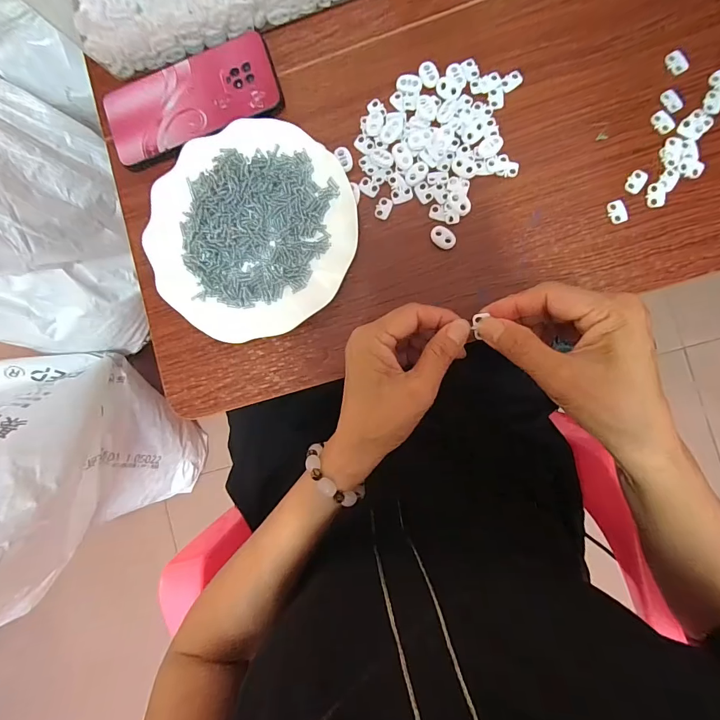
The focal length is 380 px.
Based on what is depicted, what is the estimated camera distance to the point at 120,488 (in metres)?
0.709

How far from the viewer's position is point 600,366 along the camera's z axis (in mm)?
215

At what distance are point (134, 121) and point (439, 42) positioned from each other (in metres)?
0.289

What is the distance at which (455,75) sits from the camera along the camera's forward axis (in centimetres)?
33.3

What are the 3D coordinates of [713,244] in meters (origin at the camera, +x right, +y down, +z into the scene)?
(0.288, -0.094, 0.312)

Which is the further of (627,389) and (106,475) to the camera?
(106,475)

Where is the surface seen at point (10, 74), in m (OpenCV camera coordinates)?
(-0.546, -0.446, 0.599)

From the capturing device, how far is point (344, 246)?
1.070 ft

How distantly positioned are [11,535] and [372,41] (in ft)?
2.100

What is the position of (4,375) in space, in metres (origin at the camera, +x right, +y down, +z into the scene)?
(-0.593, 0.027, 0.638)

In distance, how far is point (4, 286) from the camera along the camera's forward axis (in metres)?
0.577

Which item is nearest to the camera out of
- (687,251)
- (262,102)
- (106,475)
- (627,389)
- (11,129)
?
(627,389)

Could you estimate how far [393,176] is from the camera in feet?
1.113

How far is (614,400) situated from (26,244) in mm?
682

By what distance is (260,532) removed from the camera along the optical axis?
29.5 centimetres

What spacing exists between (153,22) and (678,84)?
446 mm

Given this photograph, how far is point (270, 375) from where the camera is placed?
35.4 centimetres

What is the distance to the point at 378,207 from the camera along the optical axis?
34.1 cm

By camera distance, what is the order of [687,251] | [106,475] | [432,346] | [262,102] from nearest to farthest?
[432,346]
[687,251]
[262,102]
[106,475]

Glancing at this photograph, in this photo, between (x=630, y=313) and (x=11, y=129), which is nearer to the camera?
(x=630, y=313)

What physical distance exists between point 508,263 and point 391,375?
16.2 cm

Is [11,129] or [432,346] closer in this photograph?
[432,346]

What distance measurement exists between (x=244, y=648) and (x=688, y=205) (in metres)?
0.480
